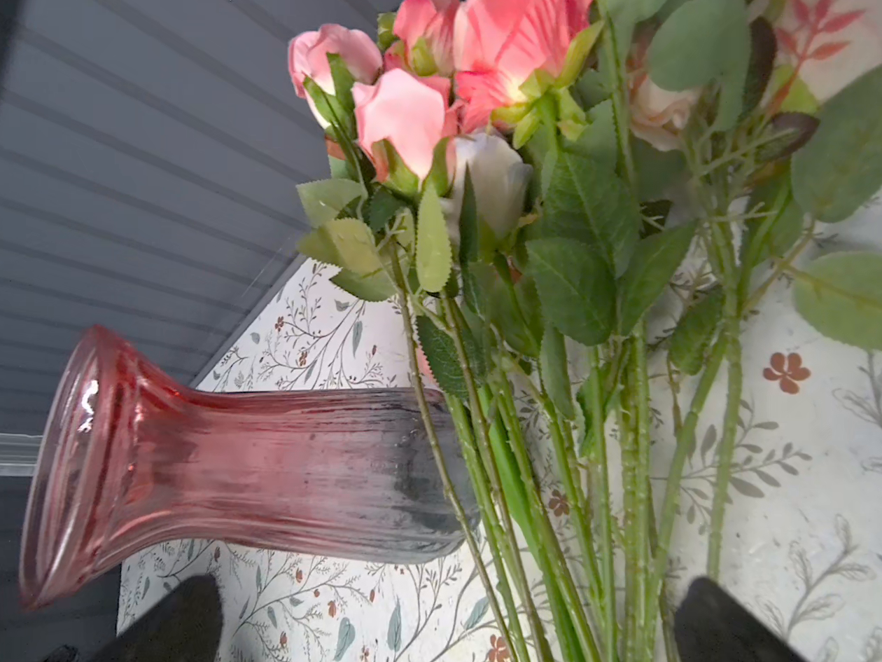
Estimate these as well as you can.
(1) For a straight-on approach to the pink rose seen at <523, 17>, what lateral and vertical repositioning does the gripper need first?
a: left by 1.4 inches, up by 4.4 inches
b: right by 1.4 inches, down by 4.4 inches
c: right by 1.4 inches, up by 4.4 inches
d: left by 1.4 inches, down by 4.4 inches
Solution: c
(2) Is the vase positioned to the left or right of the gripper in this frame?
a: left
b: right
Solution: a
(3) Say the depth of the vase.
a: 38.4 inches
b: 8.9 inches
c: 14.5 inches
d: 23.6 inches
Solution: b
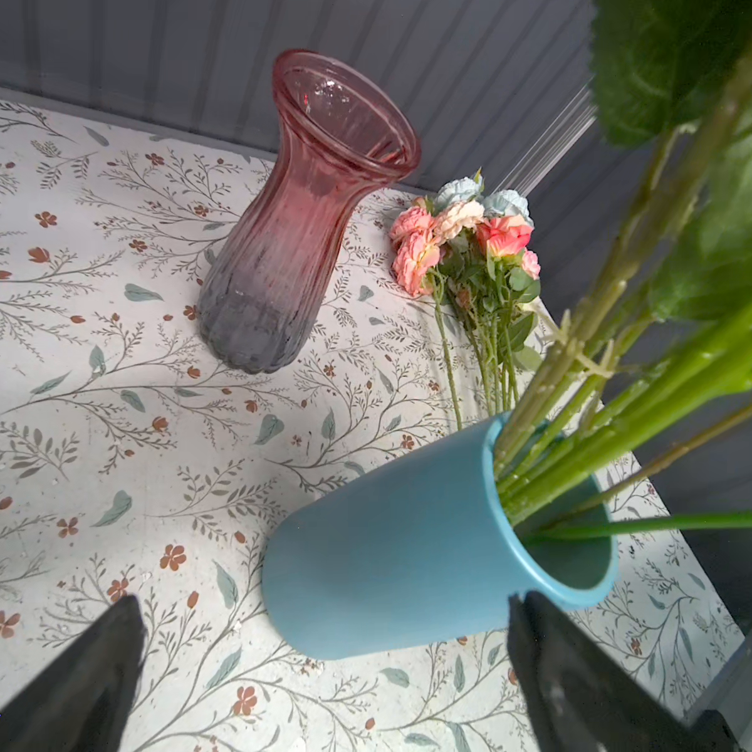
(4) Is the blue vase seen at <397, 565> positioned to the left or right of the gripper in this frame?
a: left
b: right
Solution: b
(5) Say the depth of the pink vase seen at <242, 314>.
a: 12.9 inches
b: 19.2 inches
Solution: a
